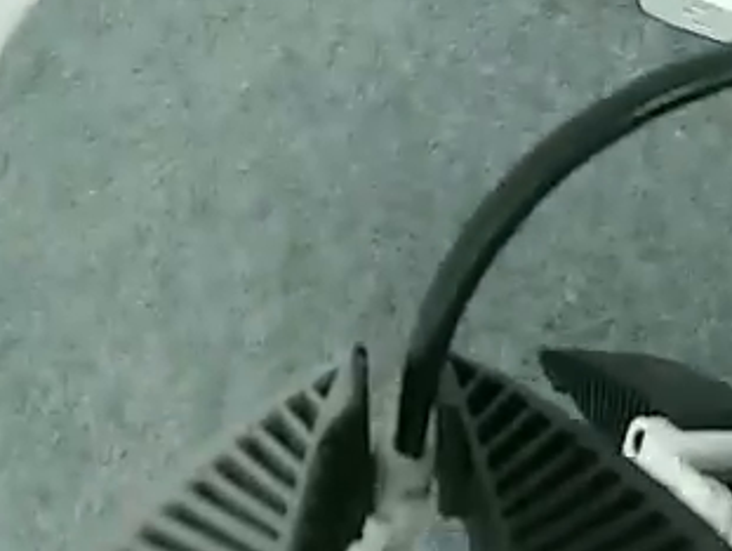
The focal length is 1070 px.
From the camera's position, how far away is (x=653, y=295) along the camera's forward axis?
42.1 cm

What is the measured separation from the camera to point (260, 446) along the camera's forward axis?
0.11 metres

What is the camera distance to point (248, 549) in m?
0.10

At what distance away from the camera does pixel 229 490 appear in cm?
10.4

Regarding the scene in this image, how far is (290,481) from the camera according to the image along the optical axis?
0.344 feet

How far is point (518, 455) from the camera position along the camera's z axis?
10.9 cm

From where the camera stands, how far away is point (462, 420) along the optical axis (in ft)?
0.38

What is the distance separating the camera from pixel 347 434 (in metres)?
0.12

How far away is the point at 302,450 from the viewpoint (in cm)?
10.9
